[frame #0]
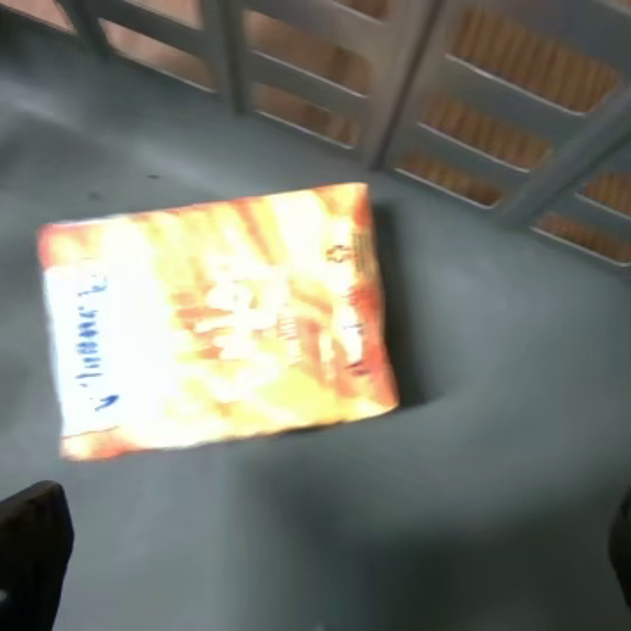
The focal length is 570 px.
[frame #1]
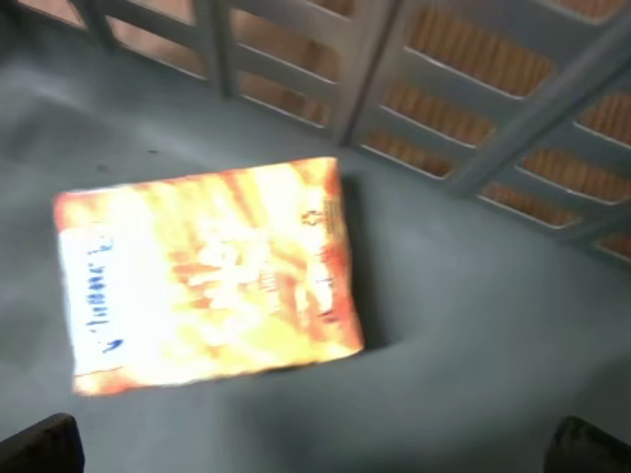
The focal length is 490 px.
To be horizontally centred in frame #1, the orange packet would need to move right.
